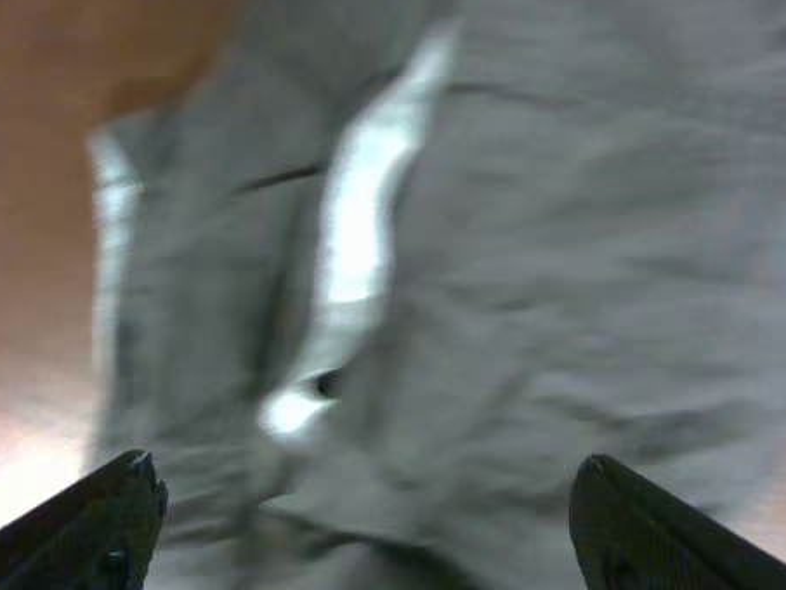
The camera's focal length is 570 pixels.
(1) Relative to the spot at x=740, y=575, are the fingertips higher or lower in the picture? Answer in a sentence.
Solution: In the picture, the fingertips appear higher than the spot at x=740, y=575.
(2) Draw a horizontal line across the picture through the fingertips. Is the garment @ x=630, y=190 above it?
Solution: Yes.
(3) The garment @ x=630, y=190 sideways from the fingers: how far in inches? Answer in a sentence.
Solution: Centering the tool tip on the garment @ x=630, y=190 calls for a sideways translation of 4.4 inches to the right.
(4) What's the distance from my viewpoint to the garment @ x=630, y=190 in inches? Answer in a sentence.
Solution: The garment @ x=630, y=190 has a depth from the camera of 9.4 inches.
